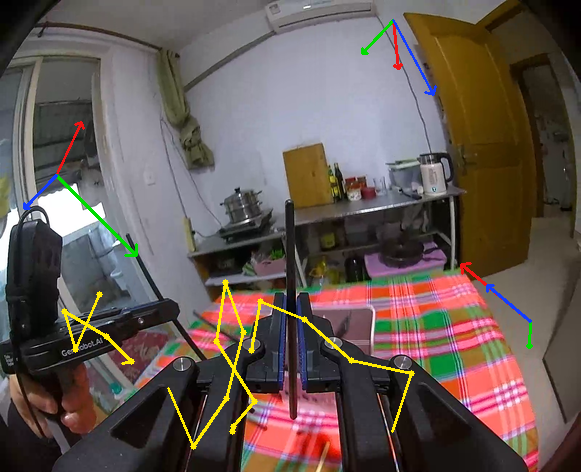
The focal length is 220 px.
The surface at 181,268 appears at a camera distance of 1.41 metres.
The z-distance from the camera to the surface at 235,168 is 1.70 metres.
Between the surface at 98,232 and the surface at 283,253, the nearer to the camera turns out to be the surface at 283,253.
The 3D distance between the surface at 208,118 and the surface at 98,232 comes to 2.60 metres.
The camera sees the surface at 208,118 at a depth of 1.57 metres.
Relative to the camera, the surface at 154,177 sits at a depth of 1.24 metres.
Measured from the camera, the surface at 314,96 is 1.38 metres away.
